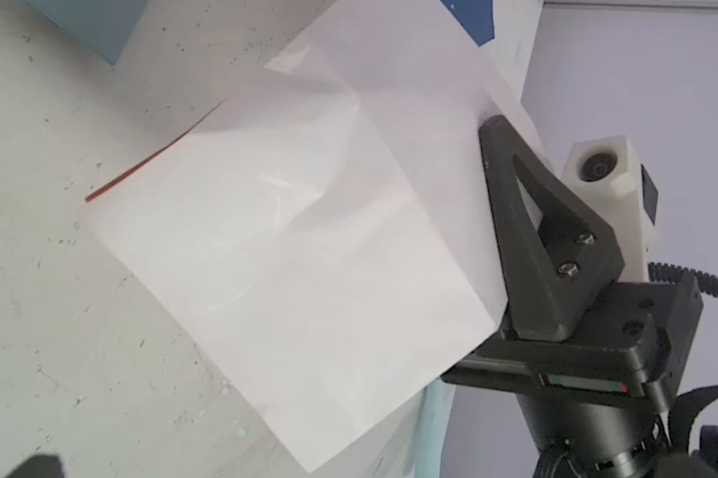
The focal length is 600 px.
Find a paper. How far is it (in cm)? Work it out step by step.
Pixel: (302, 225)
Edges: (240, 85), (461, 356)
Span in the image = sqrt((461 - 240)^2 + (356 - 85)^2) = 350 px
Physical span ≈ 12.0 cm
Depth = focal length * physical span / span in the image = 600 * 12.0 / 350 = 20.6 cm
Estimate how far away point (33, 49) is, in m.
0.224
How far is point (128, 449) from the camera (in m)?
0.290
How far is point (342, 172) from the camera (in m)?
0.192
